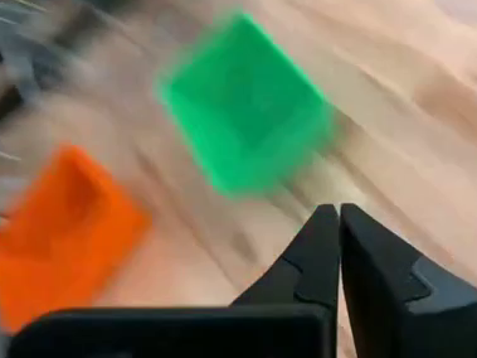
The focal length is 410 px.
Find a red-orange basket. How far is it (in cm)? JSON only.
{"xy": [48, 259], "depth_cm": 45.0}
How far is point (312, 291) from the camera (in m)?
0.062
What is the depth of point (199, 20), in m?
0.518
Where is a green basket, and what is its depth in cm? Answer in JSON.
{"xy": [249, 110], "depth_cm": 41.7}
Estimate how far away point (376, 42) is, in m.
0.395
